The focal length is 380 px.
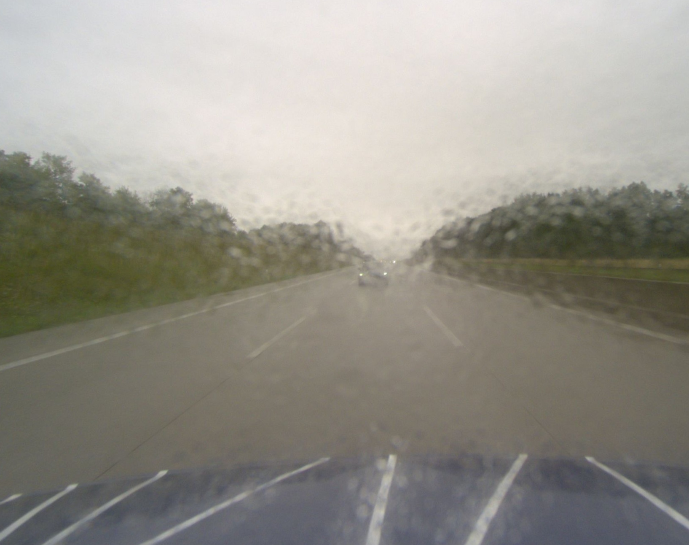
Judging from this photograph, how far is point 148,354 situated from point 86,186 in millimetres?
34937

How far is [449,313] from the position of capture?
1109cm

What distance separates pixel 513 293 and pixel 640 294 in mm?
8006

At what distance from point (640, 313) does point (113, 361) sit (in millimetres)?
10724

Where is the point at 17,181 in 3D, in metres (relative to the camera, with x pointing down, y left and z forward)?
(-6.09, 21.32, 28.48)

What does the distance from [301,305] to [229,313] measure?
2.57m

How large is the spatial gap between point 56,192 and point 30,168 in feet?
6.57

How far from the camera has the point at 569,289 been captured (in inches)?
438

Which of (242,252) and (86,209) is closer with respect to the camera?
(86,209)

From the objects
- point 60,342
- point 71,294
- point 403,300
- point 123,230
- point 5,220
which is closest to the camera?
point 60,342

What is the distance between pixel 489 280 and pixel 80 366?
17879 mm

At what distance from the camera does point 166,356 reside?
7.71m

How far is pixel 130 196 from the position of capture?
3999 cm

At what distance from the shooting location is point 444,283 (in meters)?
23.4

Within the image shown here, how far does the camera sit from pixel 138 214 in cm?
4018

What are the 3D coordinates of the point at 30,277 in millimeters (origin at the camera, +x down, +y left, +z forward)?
(184, 12776, 17811)

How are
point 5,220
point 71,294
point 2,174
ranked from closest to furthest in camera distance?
1. point 71,294
2. point 5,220
3. point 2,174

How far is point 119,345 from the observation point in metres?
9.11

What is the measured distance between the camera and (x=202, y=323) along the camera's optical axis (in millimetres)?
11658

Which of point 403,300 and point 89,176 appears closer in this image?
point 403,300

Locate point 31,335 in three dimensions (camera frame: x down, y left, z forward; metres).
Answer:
(1.60, 7.84, 11.02)

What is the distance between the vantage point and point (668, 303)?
6.97 m

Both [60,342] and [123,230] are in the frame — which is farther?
[123,230]
